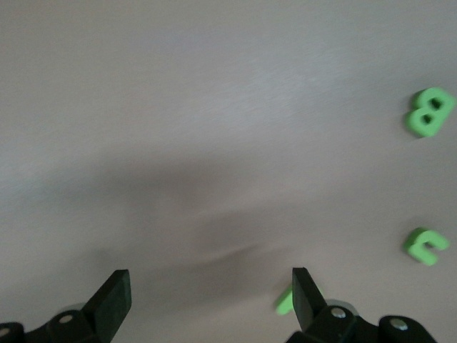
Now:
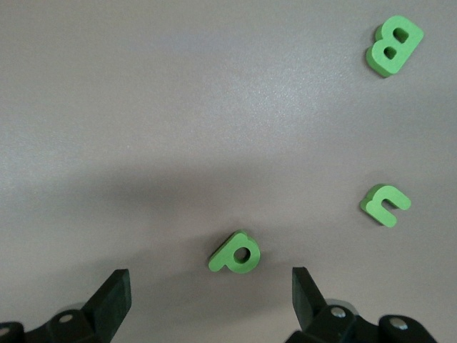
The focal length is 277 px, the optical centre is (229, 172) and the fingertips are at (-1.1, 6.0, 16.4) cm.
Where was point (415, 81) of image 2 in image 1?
[449, 143]
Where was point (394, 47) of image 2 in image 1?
[430, 114]
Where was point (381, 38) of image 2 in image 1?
[419, 108]
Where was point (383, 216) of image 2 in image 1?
[424, 256]
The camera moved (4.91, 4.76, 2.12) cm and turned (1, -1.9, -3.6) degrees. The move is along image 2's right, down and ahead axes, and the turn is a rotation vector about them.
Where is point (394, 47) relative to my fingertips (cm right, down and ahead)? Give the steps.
In image 1: (430, 114)
Lens distortion: small
Without the rotation = (430, 114) rotated by (-1, 1.9, 3.6) degrees = (447, 131)
Shift in y = 131 - 47 = 84 px
Pixels from centre = 131 - 172 = -41 px
Depth = (focal length × move down - pixels from centre × move ahead) / shift = (277 × 4.76 - (-41) × 2.12) / 84 = (1318.52 - (-86.92)) / 84 = 1405.44 / 84 = 16.7 cm
Right of the camera = (x - centre x) × depth / focal length = (394 - 229) × 16.7 / 277 = 9.9 cm
Down from the camera = (y - centre y) × depth / focal length = (47 - 172) × 16.7 / 277 = -7.5 cm
From the fingertips = (right, down, depth) - fingertips = (9.9, -7.5, 16.7) - (-1.1, 6.0, 16.4) = (11.0, -13.5, 0.3) cm
Between the fingers? no
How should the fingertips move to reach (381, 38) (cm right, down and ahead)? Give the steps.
In image 1: (419, 108)
Lens distortion: small
Without the rotation = (419, 108) rotated by (-1, 1.9, 3.6) degrees = (436, 124)
Shift in y = 124 - 38 = 86 px
Pixels from centre = 124 - 172 = -48 px
Depth = (focal length × move down - pixels from centre × move ahead) / shift = (277 × 4.76 - (-48) × 2.12) / 86 = (1318.52 - (-101.76)) / 86 = 1420.28 / 86 = 16.5 cm
Right of the camera ≈ 9.2 cm
Down from the camera ≈ -8.1 cm
From the fingertips = (right, down, depth) - fingertips = (9.2, -8.1, 16.5) - (-1.1, 6.0, 16.4) = (10.3, -14.1, 0.1) cm
Between the fingers? no
